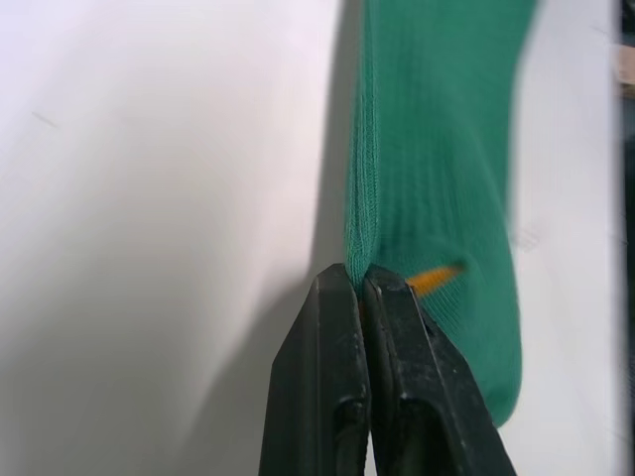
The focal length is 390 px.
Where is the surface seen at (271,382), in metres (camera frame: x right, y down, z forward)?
(-0.007, 0.023, 0.063)

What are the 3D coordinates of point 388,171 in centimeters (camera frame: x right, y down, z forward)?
(2.0, -1.9, 11.2)

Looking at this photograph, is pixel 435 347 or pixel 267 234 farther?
pixel 267 234

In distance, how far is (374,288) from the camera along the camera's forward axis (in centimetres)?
7.7

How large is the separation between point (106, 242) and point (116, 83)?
0.149ft

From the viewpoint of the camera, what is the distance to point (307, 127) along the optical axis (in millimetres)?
118

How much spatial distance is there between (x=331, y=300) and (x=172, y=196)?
52mm

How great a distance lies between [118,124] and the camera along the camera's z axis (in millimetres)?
102

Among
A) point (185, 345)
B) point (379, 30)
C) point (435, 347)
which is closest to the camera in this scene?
point (435, 347)

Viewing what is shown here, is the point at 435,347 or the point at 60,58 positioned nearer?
the point at 435,347

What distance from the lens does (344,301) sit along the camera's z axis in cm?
7.3

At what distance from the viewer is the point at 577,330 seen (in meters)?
0.137

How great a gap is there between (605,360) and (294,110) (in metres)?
0.139

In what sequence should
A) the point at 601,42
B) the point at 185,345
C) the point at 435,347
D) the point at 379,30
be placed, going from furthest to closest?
the point at 601,42
the point at 379,30
the point at 185,345
the point at 435,347

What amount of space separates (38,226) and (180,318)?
0.039 m

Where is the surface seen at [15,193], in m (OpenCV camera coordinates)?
(-0.070, -0.010, 0.090)

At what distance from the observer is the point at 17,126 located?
0.310ft

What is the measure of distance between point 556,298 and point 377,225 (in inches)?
3.19

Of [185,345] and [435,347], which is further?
[185,345]

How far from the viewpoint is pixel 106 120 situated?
101 millimetres

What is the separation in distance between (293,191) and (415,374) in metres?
0.064

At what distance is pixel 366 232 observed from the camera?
97 millimetres

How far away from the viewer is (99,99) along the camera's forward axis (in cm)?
10.2
